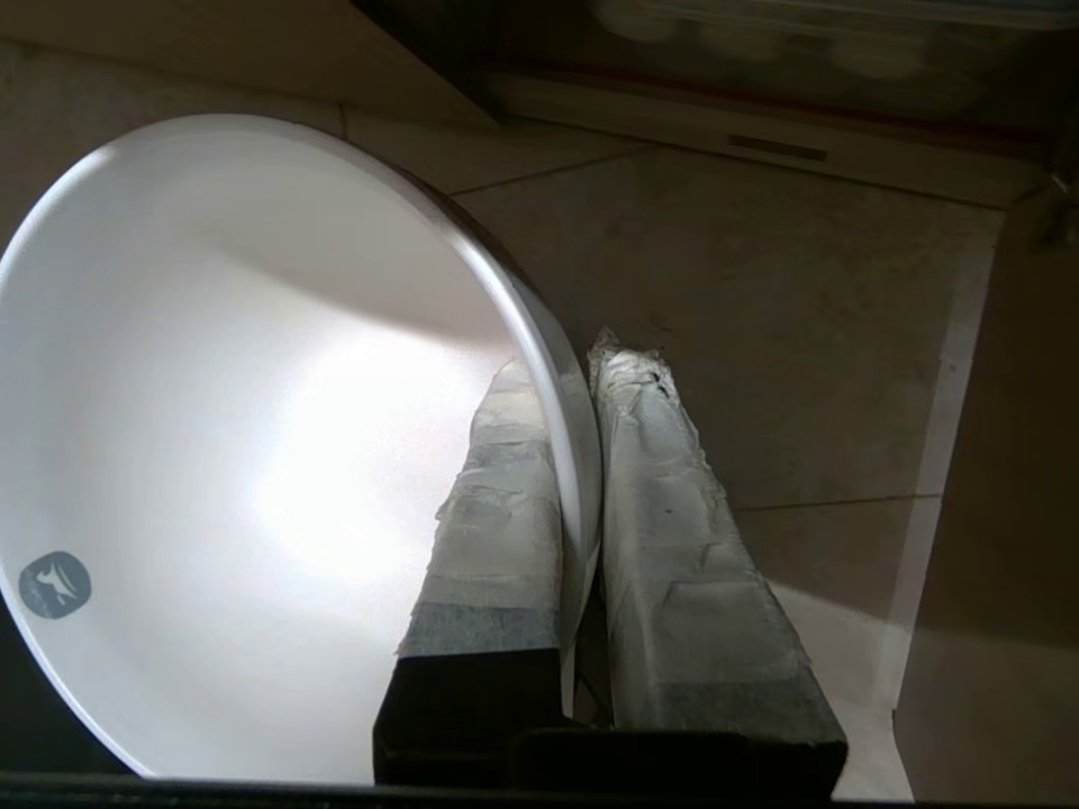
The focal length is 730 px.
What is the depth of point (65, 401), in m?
0.142
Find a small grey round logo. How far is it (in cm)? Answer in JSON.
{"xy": [53, 585], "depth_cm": 13.8}
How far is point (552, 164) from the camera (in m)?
0.690
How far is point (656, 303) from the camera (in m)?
0.669
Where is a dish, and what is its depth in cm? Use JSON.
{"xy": [244, 448], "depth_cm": 15.9}
